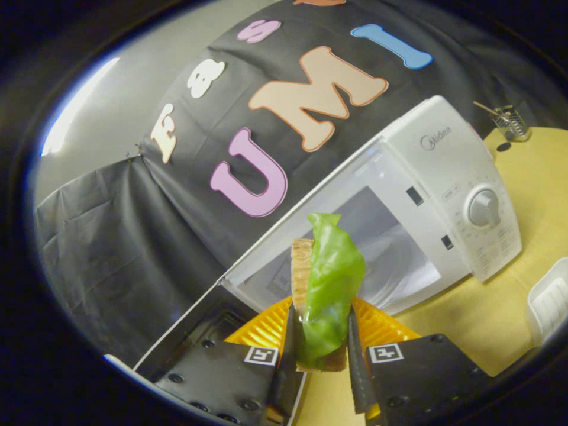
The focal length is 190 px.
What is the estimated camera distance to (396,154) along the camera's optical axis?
12.9cm

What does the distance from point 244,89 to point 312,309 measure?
2.370 feet

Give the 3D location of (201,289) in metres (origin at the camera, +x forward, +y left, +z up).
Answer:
(0.711, 0.372, -0.361)

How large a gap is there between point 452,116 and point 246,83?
66.5 cm

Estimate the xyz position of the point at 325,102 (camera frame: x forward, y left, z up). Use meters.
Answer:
(0.452, -0.101, 0.360)

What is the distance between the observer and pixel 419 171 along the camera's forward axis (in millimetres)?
122

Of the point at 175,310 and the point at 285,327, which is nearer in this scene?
the point at 285,327

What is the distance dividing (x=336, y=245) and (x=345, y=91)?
532 mm

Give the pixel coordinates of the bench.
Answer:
(548, 196)

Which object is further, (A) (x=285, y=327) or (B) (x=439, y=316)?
(B) (x=439, y=316)

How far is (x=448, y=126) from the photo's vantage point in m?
0.095

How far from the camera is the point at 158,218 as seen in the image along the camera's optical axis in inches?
31.30

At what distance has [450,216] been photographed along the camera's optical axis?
0.124 meters

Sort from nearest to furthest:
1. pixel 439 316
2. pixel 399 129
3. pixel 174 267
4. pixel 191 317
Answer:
pixel 399 129 < pixel 439 316 < pixel 191 317 < pixel 174 267

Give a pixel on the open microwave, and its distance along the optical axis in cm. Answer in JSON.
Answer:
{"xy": [448, 196], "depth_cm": 11.7}

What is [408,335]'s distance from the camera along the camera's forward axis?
6.0 cm

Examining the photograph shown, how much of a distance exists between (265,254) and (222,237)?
2.074 ft

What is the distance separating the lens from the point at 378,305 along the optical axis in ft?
0.742

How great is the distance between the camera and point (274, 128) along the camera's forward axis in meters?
0.542
